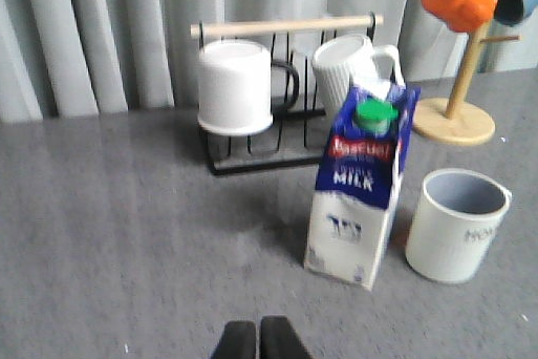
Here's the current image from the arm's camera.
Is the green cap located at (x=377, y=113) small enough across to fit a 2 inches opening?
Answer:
yep
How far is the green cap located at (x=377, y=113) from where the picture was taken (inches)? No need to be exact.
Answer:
17 inches
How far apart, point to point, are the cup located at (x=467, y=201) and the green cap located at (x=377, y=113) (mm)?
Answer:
190 millimeters
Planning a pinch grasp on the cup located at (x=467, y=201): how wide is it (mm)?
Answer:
77 millimeters
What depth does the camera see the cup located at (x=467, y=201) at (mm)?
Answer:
561 millimeters
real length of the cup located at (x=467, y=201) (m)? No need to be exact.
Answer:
0.12 meters
